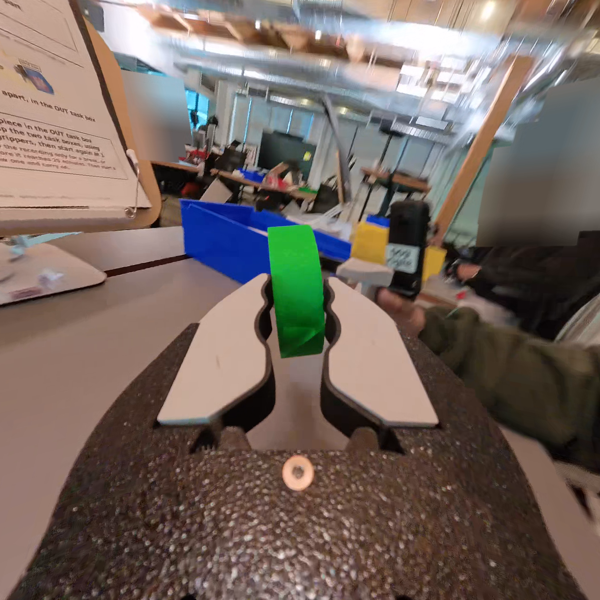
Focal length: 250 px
Question: How far off is the point at (384, 430) from the instruction sheet near (48, 129)? Use a full sentence.
Answer: The distance from the instruction sheet near (48, 129) to the point at (384, 430) is 37.5 cm.

Question: Camera-wise, the blue bin near (223, 240) or the yellow bin near (370, 246), which is closer? Use a full sentence.
Answer: Comparing how far the blue bin near (223, 240) and the yellow bin near (370, 246) are from the camera, the nearer is the blue bin.

Question: Estimate the distance from the camera to the point at (90, 361). Use a full sentence.
Answer: Measured from the camera, the point at (90, 361) is 22.4 cm away.

